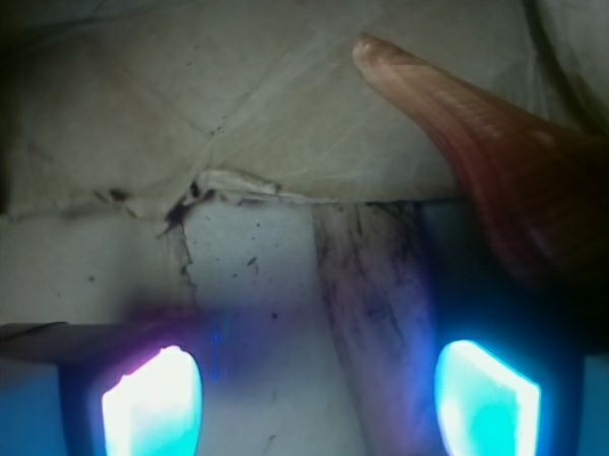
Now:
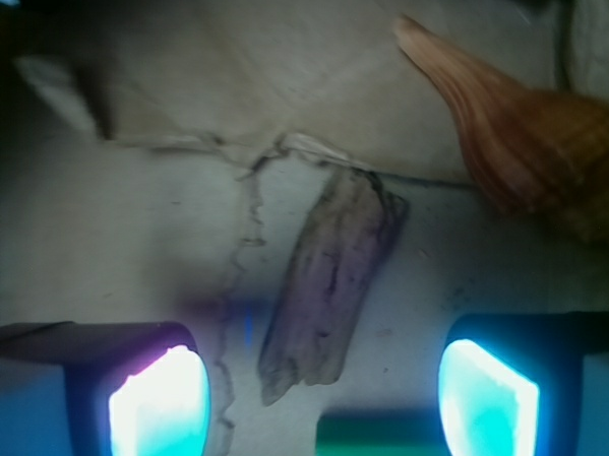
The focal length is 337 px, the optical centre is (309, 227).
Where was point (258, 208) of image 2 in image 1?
[188, 267]
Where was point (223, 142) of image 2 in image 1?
[126, 196]
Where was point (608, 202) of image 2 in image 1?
moved
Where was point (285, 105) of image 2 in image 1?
[201, 138]
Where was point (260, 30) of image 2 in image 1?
[165, 59]
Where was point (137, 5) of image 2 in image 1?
[35, 60]
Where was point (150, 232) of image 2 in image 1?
[74, 312]
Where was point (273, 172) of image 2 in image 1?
[200, 220]
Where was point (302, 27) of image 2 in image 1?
[211, 45]
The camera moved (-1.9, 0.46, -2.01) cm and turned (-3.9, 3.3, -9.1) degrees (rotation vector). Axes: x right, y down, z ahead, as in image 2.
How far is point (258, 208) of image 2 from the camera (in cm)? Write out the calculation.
Match in image 1: (188, 267)
Lens distortion: small
Corrected for the turn = (188, 267) rotated by (3.9, -3.3, 9.1) degrees = (163, 223)
Disparity in x = 163 − 258 = -95 px
Pixels from centre = 163 − 309 = -146 px
Depth = (focal length × move right − pixels from centre × move ahead) ÷ disparity = (337 × (-1.9) − (-146) × (-2.01)) ÷ (-95) = (-640.3 − 293.46) ÷ (-95) = -933.76 ÷ (-95) = 9.8 cm
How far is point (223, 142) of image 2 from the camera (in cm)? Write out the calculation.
Match in image 1: (126, 196)
Lens distortion: small
Corrected for the turn = (126, 196) rotated by (3.9, -3.3, 9.1) degrees = (107, 140)
Disparity in x = 107 − 223 = -116 px
Pixels from centre = 107 − 309 = -202 px
Depth = (focal length × move right − pixels from centre × move ahead) ÷ disparity = (337 × (-1.9) − (-202) × (-2.01)) ÷ (-116) = (-640.3 − 406.02) ÷ (-116) = -1046.32 ÷ (-116) = 9.0 cm
